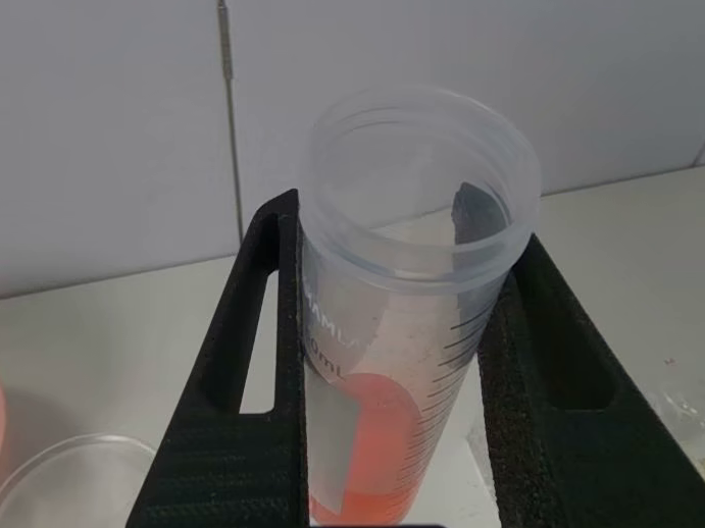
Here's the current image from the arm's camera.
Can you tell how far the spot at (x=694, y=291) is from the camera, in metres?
0.490 m
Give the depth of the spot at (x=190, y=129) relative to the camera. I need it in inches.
15.3 in
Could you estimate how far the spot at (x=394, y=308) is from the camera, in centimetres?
9.7 cm
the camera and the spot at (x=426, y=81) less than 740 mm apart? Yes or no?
yes
